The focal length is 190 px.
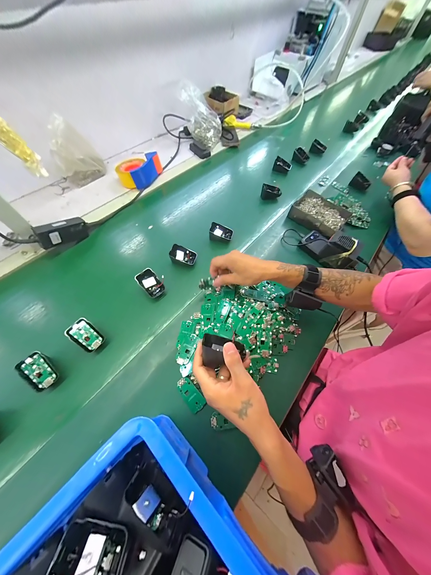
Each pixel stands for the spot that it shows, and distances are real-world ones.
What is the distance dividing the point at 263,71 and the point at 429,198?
3.819ft

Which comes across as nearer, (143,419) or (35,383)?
(143,419)

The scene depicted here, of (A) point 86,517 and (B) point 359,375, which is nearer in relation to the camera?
(A) point 86,517

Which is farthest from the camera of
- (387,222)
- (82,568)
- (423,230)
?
(387,222)

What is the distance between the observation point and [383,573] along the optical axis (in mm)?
185

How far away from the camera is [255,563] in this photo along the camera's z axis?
7.28 inches

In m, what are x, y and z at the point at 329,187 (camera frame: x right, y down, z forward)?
(0.435, -0.382, 0.727)

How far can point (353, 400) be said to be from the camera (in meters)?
0.303

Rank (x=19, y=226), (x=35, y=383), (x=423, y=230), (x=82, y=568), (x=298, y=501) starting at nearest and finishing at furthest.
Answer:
(x=82, y=568)
(x=298, y=501)
(x=35, y=383)
(x=19, y=226)
(x=423, y=230)

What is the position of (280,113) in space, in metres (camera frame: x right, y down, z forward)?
(0.364, -0.967, 1.057)

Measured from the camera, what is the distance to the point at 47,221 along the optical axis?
61.2 centimetres

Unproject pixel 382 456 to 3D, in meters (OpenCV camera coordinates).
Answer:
(0.187, 0.190, 0.214)

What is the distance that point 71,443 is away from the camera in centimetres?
32.2

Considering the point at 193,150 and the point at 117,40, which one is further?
the point at 117,40

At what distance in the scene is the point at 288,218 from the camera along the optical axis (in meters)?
0.625

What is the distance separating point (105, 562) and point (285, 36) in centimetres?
200.6

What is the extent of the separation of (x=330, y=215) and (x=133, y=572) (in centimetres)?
78.6

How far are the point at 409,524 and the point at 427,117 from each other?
3.199ft

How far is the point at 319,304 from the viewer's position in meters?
0.392

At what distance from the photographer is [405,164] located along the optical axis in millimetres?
615

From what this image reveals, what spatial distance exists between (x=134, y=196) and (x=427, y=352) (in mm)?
786

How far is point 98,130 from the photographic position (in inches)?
35.78

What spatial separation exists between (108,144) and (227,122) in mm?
606
